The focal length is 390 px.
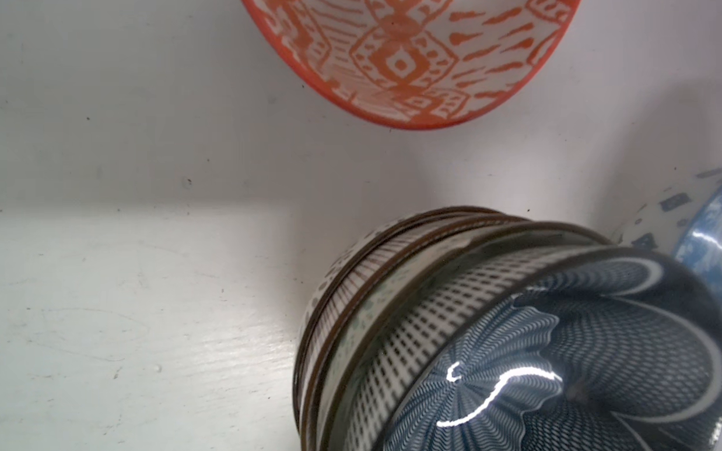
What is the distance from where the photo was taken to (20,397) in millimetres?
150

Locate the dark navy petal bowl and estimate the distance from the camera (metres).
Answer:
(558, 432), 0.137 metres

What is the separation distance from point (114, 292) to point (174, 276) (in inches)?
0.90

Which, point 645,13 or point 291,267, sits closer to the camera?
point 291,267

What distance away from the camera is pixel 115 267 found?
15.3cm

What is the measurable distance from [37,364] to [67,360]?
1.0 cm

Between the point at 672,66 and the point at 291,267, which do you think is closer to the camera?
the point at 291,267

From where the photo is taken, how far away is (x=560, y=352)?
137 millimetres

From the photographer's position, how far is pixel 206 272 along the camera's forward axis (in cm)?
16.4

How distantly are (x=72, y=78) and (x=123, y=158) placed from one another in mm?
28

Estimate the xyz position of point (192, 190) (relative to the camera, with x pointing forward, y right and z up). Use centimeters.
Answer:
(15.7, -6.7, 1.2)

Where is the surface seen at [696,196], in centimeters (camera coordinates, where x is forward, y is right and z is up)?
(18.0, 15.0, 1.2)

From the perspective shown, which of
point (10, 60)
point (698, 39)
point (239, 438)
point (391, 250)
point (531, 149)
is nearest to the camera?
point (391, 250)

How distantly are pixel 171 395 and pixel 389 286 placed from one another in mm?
131

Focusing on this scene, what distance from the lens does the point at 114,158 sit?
147 millimetres

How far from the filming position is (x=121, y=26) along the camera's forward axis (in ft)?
0.463

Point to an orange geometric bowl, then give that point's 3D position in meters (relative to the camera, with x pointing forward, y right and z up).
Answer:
(406, 21), at (0.161, 0.018, 0.074)

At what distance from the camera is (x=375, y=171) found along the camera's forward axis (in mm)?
180

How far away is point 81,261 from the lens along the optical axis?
0.488ft
